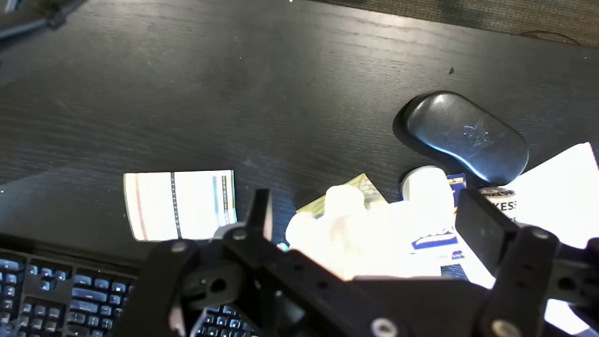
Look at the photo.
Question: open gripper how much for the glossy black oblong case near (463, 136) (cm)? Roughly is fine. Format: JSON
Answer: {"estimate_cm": 7}

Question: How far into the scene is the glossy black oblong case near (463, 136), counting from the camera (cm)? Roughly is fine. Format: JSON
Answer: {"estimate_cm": 43}

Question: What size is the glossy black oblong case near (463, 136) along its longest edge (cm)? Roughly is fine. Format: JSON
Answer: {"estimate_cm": 17}

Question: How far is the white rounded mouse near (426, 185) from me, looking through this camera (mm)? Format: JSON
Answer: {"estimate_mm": 457}

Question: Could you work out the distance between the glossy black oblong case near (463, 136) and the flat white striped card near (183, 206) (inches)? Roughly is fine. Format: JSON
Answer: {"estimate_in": 15}

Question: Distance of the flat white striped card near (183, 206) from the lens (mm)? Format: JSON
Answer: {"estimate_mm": 479}

